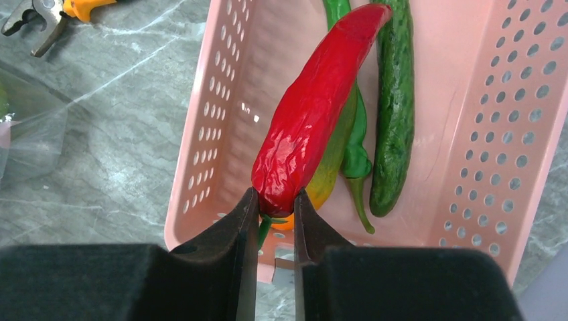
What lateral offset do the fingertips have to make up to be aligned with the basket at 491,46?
Right 168 mm.
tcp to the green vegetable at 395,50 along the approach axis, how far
Around 116 mm.
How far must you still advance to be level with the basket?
Around 137 mm.
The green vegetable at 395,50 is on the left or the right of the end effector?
Right.
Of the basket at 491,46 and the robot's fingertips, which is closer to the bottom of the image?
The robot's fingertips.
